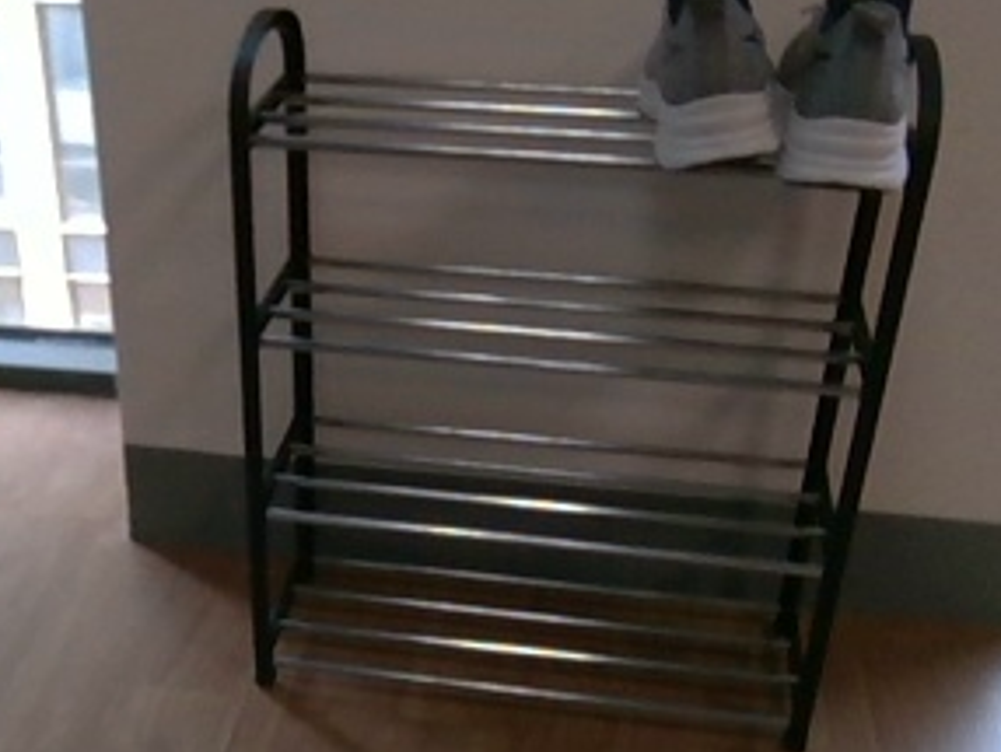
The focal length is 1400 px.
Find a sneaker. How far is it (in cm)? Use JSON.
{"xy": [705, 85], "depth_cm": 90.3}
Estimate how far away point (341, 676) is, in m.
1.232
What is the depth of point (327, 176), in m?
1.229
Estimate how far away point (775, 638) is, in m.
1.261
